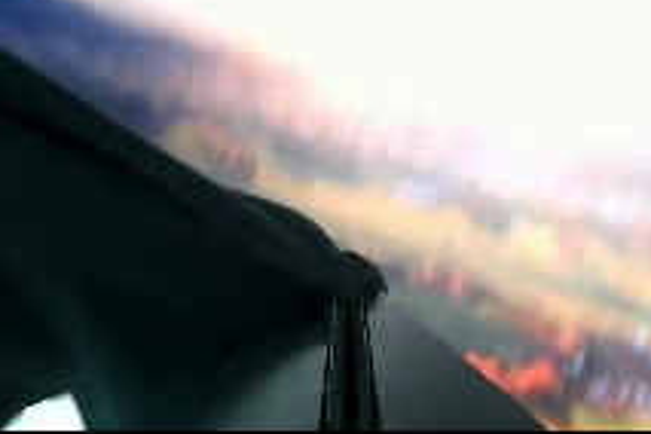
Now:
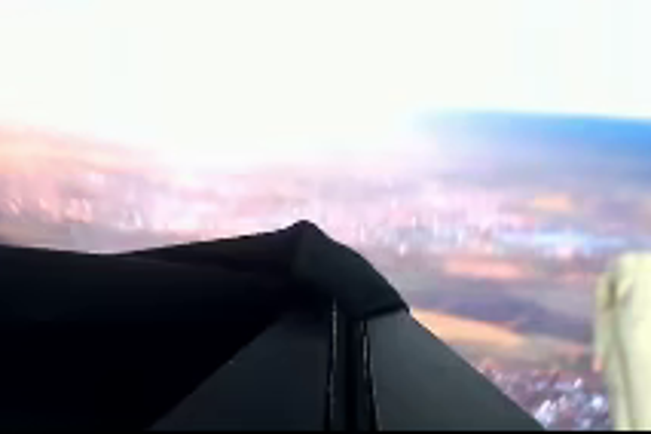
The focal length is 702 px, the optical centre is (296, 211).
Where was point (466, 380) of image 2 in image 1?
on the gripper
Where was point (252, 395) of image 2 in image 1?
on the gripper
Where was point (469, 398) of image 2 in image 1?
on the gripper
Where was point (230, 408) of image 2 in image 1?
on the gripper
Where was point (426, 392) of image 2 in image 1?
on the gripper
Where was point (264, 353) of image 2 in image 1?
on the gripper
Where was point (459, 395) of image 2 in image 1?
on the gripper
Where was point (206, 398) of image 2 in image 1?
on the gripper
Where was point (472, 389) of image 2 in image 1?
on the gripper
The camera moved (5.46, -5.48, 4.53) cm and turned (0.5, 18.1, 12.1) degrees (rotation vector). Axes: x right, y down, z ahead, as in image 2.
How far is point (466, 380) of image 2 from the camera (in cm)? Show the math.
In image 1: it moves with the camera, so can't triangulate
Depth by eye: about 11.8 cm
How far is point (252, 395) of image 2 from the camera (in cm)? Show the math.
In image 1: it moves with the camera, so can't triangulate
Depth by eye: about 11.3 cm
